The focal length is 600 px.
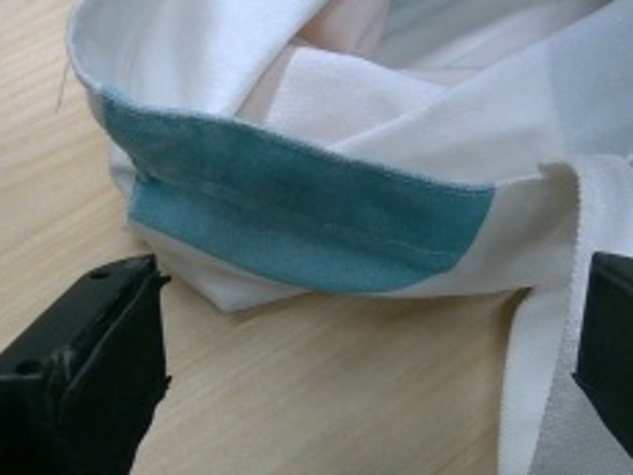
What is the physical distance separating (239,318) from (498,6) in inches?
6.89

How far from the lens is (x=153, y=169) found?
153 mm

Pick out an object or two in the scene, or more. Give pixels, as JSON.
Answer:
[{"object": "teal band", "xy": [294, 208]}]

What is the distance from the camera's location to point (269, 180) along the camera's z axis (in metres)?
0.14

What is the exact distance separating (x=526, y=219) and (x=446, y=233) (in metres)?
0.02

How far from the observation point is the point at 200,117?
5.25 inches

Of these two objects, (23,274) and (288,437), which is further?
(23,274)

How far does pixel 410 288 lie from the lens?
16.9 centimetres

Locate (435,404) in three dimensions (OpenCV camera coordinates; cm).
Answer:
(3.6, 5.1, 18.2)

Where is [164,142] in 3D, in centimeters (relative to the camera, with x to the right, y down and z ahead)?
(-3.5, -2.2, 14.0)

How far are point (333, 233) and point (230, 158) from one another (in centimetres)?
3.4

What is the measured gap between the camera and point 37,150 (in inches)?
9.43

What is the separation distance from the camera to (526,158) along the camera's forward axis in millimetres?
164

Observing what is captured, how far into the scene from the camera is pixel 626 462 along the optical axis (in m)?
0.11

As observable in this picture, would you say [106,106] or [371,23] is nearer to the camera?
[106,106]

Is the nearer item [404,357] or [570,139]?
[570,139]

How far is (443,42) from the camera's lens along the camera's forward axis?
0.836 feet

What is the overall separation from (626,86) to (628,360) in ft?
0.38
